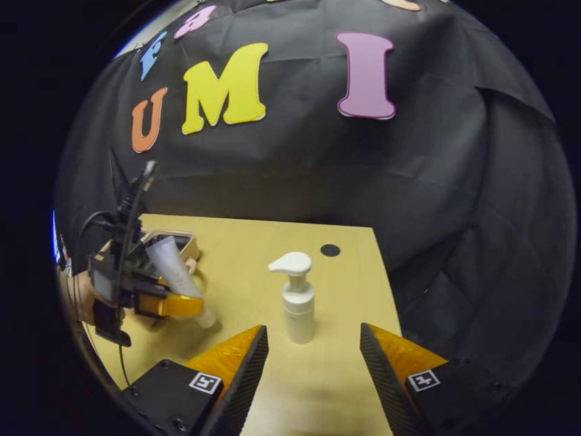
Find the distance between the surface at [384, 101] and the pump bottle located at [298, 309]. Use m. 0.637 m
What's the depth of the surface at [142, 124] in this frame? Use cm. 70.7 cm
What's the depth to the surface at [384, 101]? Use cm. 53.2 cm
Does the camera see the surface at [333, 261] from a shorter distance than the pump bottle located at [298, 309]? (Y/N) N
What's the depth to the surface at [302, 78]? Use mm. 541 mm
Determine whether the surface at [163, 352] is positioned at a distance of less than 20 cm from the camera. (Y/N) N
